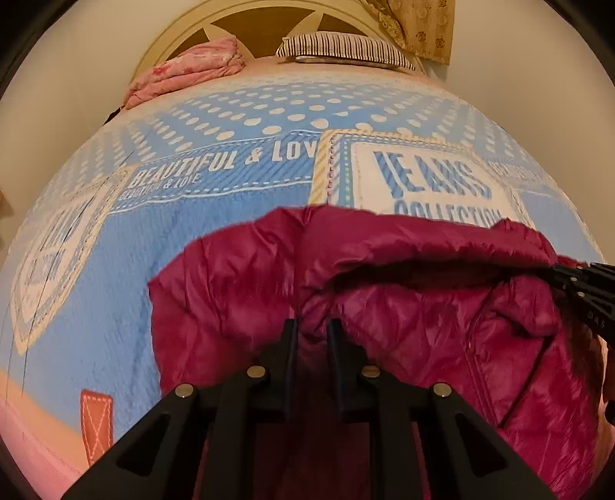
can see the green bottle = no
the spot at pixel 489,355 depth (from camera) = 125 mm
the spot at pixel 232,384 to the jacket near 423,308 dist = 115 mm
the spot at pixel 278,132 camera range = 316 mm
